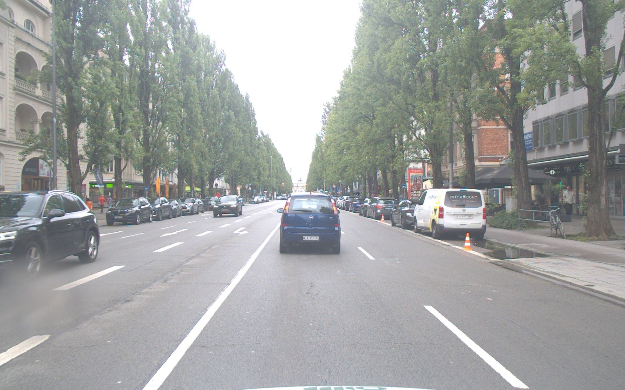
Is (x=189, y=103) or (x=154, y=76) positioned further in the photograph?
(x=189, y=103)

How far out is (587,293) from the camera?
8461 millimetres

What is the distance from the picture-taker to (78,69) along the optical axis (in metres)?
37.2

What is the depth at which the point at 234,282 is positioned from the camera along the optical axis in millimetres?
9218

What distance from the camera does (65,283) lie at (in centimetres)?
953

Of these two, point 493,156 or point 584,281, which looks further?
point 493,156

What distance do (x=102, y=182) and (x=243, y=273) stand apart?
5793 cm

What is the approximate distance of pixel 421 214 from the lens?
2239 centimetres

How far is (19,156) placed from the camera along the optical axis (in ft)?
134

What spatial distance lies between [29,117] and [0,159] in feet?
20.8

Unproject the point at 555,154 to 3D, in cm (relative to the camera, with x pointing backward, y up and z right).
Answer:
(-3618, 248, 1636)

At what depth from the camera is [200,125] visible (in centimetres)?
7077

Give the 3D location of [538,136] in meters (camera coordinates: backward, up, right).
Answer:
(-38.55, 3.90, 16.23)

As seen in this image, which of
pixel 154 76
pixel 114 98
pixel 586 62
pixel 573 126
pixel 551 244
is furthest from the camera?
pixel 154 76

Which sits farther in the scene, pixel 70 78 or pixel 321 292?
pixel 70 78

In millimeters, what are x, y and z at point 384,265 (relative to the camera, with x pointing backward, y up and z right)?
(-11930, -1589, 1527)

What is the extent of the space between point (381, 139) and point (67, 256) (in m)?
45.2

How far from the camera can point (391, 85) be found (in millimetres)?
43870

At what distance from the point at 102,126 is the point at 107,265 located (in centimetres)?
2873

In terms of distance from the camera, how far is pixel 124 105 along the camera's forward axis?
150 feet

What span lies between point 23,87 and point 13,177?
7165mm

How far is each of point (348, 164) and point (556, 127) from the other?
40.7 metres

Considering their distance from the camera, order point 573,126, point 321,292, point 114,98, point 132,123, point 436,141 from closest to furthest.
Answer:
point 321,292 < point 573,126 < point 114,98 < point 436,141 < point 132,123
